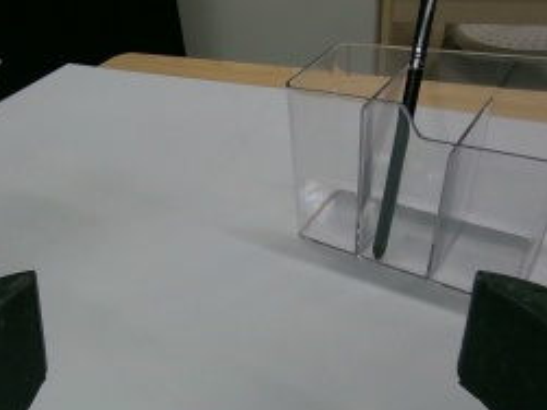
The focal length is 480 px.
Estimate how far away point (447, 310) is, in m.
0.241
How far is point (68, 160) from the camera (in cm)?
44.0
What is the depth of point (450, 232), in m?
0.229
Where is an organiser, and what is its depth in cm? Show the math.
Pixel: (495, 129)
Endpoints: (435, 280), (451, 51)
Size in pixels = sqrt((451 - 435)**2 + (280 - 51)**2) = 230 px
Real size ~ 11.7 cm
Depth = focal length * real size / size in pixels = 480 * 11.7 / 230 = 24.4 cm
